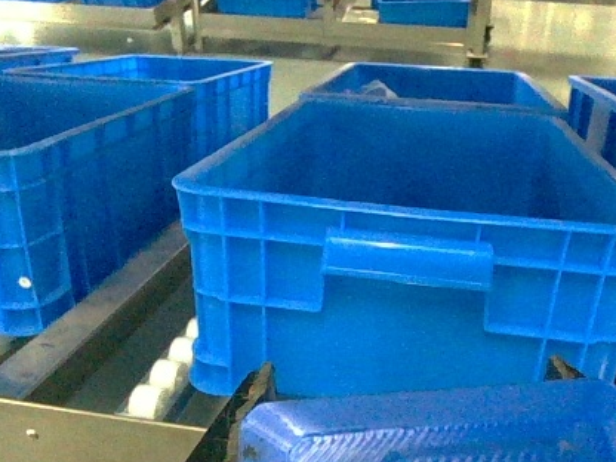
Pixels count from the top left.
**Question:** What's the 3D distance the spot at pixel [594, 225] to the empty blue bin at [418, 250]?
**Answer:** 0.105 metres

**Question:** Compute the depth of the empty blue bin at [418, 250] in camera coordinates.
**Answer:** 0.353 metres

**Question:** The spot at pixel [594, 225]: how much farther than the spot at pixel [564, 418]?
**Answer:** 0.277 metres

